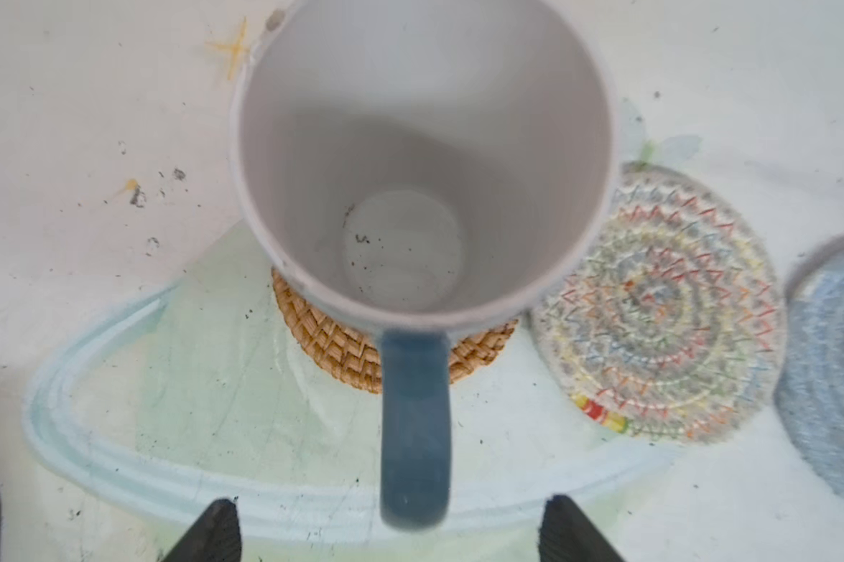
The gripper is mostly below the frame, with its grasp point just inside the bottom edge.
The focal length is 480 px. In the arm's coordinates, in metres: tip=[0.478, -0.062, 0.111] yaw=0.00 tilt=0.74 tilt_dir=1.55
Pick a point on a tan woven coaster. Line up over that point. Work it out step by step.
Tan woven coaster: pixel (341, 345)
Going straight down, the gripper lands at: (389, 523)
Gap right in the picture ≈ -0.018 m
Gap up in the picture ≈ 0.043 m
Picture right, in the arm's axes = (cos(yaw), sin(yaw)) = (cos(0.00), sin(0.00)) = (1.000, 0.000)
Picture up, in the arm's axes = (-sin(yaw), cos(yaw)) = (0.000, 1.000)
Move = gap right · picture right + gap up · picture up = -0.018 · (1.000, 0.000) + 0.043 · (0.000, 1.000) = (-0.018, 0.043) m
New position = tip + move = (0.478, -0.062) + (-0.018, 0.043) = (0.460, -0.019) m
Length of the move = √((-0.018)² + 0.043²) = 0.047 m
Lined up to begin with (within 0.02 m)? 0.047 ≥ 0.02, so no
